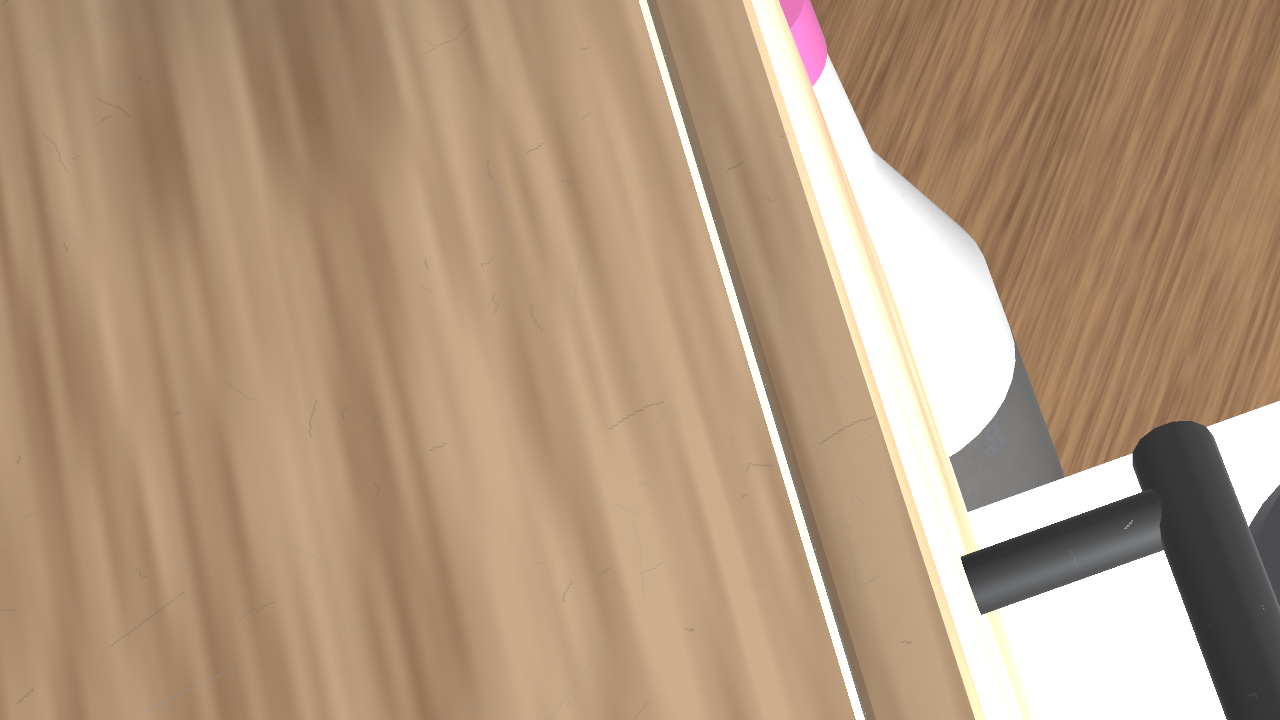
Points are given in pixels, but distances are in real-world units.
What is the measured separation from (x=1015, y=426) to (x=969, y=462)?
0.015 meters

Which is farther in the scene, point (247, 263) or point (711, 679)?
point (247, 263)

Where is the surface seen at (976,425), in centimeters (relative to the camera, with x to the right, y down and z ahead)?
(7.1, 1.4, 109.8)

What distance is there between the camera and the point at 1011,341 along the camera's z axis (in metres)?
1.110

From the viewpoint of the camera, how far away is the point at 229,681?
0.560 metres

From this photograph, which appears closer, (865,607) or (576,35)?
(865,607)

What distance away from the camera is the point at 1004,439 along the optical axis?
3.634 ft

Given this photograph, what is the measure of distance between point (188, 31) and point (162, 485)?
0.073m

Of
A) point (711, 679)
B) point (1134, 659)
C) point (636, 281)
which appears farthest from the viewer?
point (1134, 659)

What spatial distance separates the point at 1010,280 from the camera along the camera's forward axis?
4.216 feet

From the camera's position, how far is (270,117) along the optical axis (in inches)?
24.29

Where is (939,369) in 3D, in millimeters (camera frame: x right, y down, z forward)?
(63, 2, 1082)

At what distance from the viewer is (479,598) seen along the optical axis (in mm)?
557

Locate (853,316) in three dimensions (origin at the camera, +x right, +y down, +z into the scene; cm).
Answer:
(2.4, -0.5, 58.9)

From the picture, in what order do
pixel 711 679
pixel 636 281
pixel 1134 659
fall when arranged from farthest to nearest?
pixel 1134 659 > pixel 636 281 > pixel 711 679

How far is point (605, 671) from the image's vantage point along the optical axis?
545 mm

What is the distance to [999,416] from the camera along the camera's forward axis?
3.621 feet

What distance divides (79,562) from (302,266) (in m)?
0.046

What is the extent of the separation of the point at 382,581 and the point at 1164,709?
32.1cm

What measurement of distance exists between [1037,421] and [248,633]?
22.65 inches

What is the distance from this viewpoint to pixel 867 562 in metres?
0.563

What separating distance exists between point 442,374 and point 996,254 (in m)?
0.720
